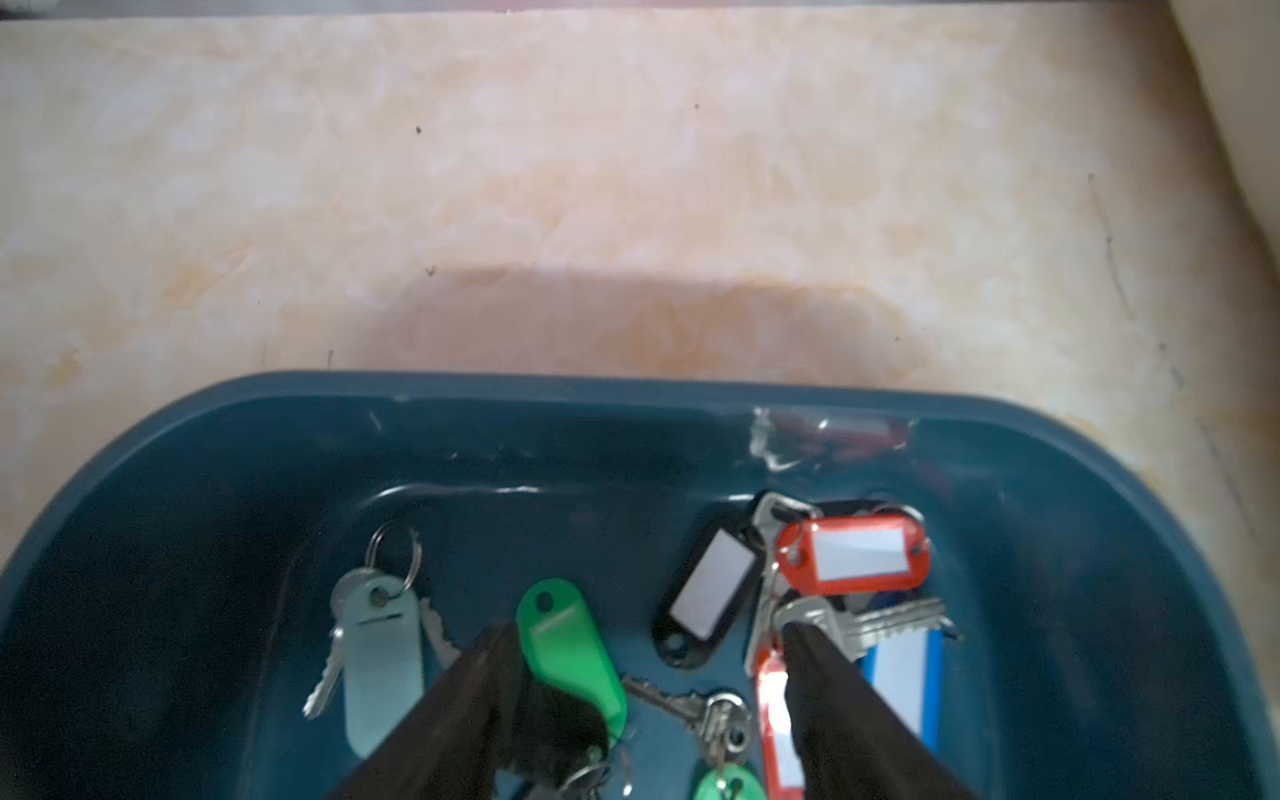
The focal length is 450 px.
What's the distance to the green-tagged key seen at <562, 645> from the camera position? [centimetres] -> 13.9 centimetres
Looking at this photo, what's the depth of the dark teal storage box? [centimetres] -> 11.8 centimetres
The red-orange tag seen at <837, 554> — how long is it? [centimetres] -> 4.9 centimetres
